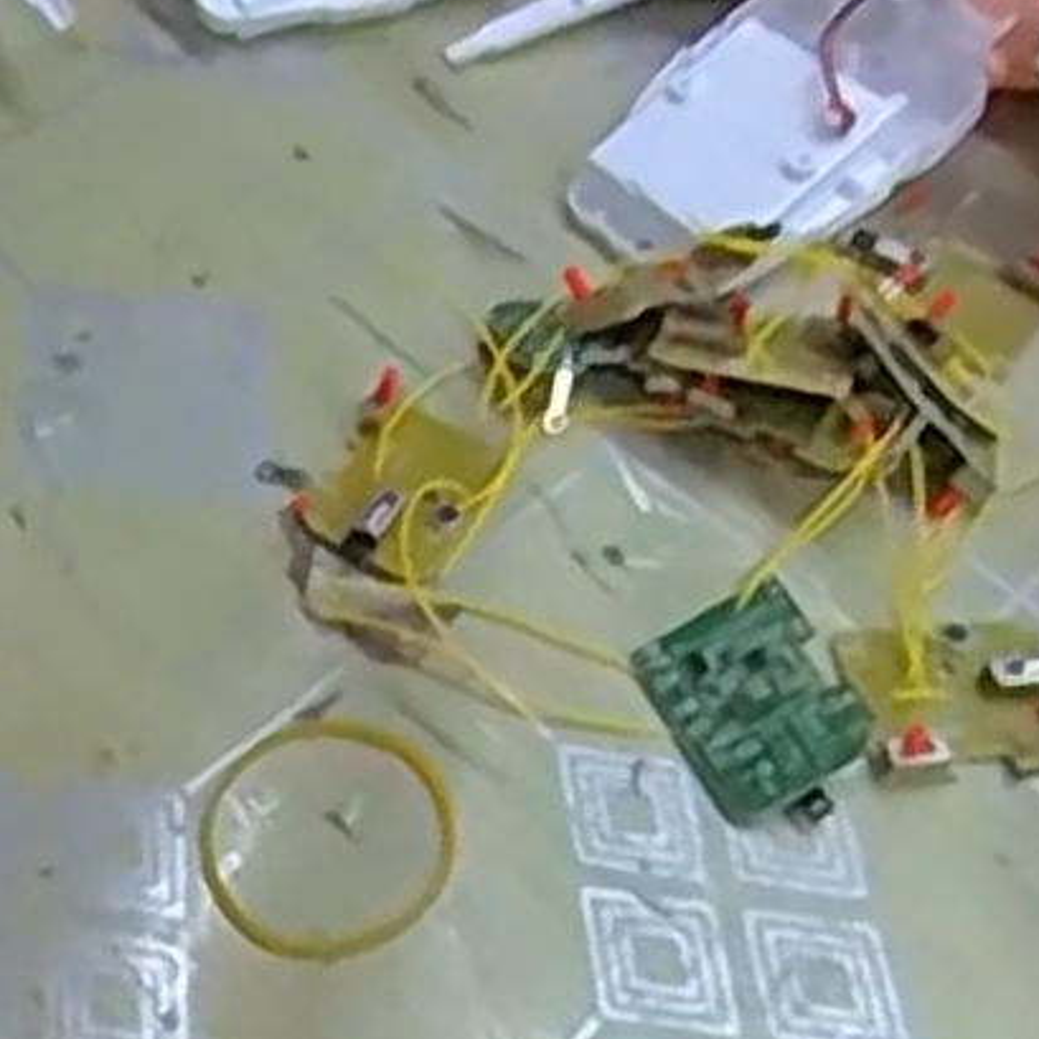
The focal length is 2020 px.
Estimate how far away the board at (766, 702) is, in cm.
40.0
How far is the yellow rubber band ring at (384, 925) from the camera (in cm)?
38.2
